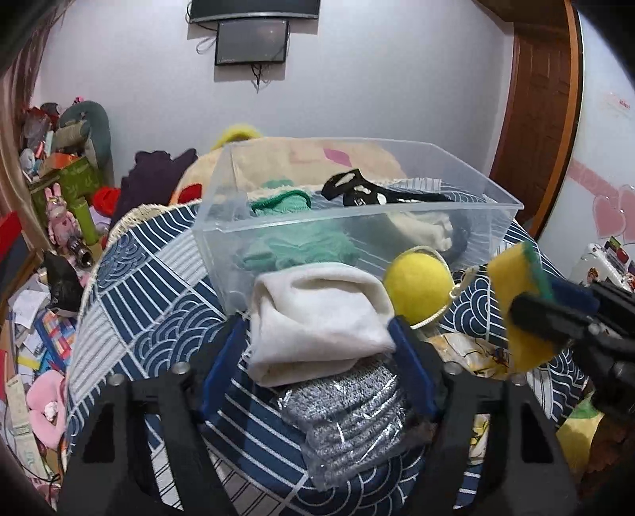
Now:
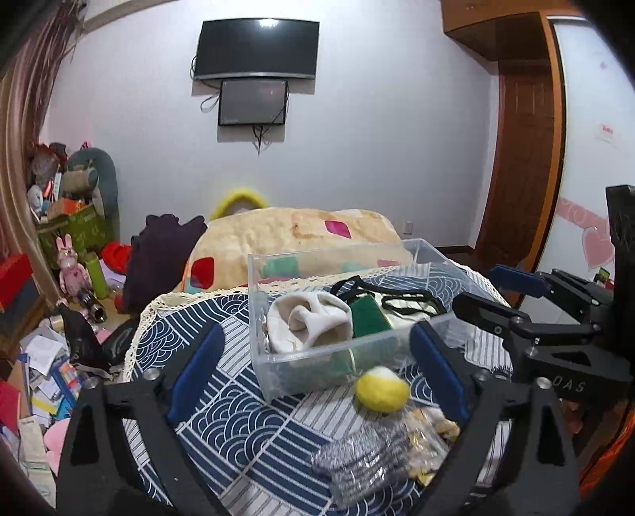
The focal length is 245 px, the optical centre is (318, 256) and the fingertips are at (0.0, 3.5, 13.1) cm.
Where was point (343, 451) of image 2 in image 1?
[328, 391]
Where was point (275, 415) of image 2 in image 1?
[236, 335]
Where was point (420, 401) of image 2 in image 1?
[444, 327]
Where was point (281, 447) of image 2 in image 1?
[238, 381]
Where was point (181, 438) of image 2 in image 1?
[119, 365]
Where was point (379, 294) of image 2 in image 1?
[383, 196]
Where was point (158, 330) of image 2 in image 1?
[122, 243]
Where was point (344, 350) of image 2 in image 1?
[332, 218]
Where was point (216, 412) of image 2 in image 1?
[164, 331]
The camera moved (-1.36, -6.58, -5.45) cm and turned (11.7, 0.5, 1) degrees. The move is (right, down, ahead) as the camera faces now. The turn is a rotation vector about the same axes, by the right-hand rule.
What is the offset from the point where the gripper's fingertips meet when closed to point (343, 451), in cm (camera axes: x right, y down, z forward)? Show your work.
Same point in image 1: (328, 391)
Lens distortion: too large to triangulate
Estimated depth ≈ 14.1 cm
Right of the camera ≈ 1.9 cm
Down from the camera ≈ 14.8 cm
From the fingertips = (right, down, depth) - fingertips = (1.9, 14.8, 14.1) - (0.0, 3.5, 13.1) = (1.9, 11.3, 1.0) cm
Between the fingers? no
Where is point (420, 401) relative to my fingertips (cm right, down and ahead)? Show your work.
Same point in image 1: (444, 327)
Lens distortion: too large to triangulate
Estimated depth ≈ 19.5 cm
Right of the camera ≈ 10.1 cm
Down from the camera ≈ 14.3 cm
From the fingertips = (right, down, depth) - fingertips = (10.1, 14.3, 19.5) - (0.0, 3.5, 13.1) = (10.1, 10.8, 6.4) cm
Between the fingers? no
